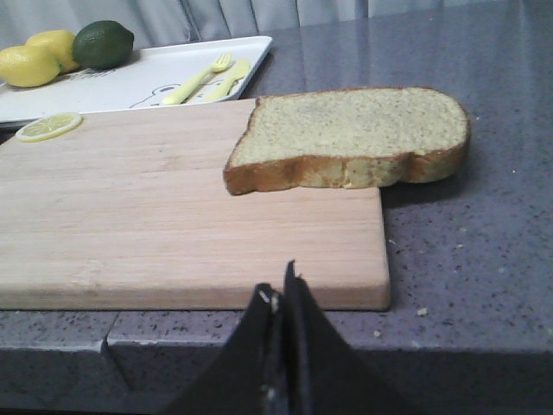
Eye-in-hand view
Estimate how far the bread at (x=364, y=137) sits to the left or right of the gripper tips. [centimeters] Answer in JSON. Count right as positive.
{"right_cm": 5.0}
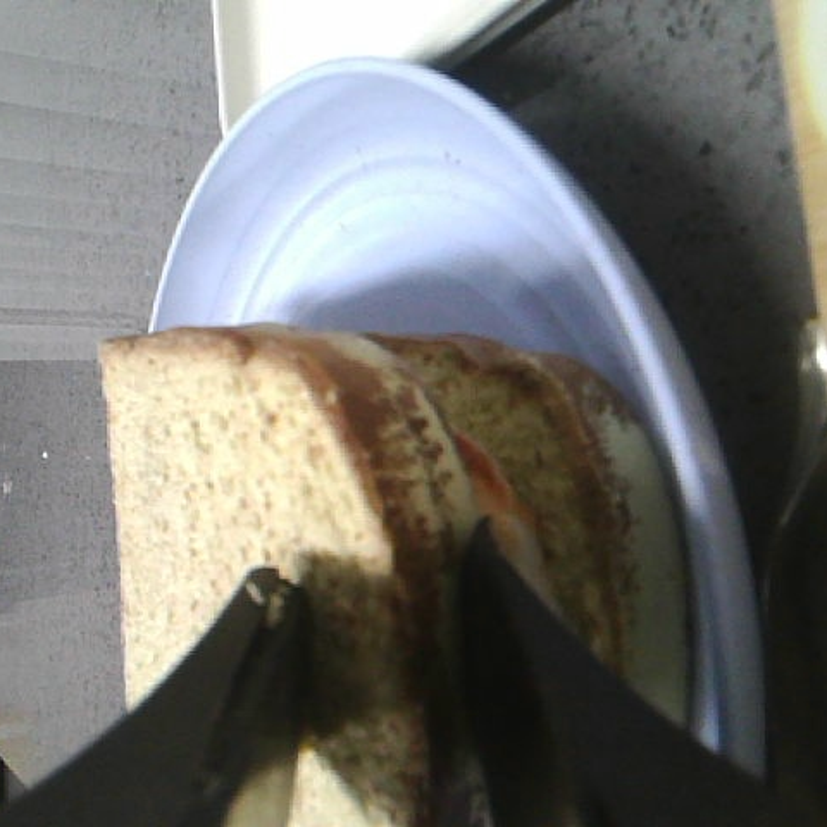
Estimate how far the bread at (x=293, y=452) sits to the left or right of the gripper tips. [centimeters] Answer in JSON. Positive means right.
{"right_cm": -1.2}
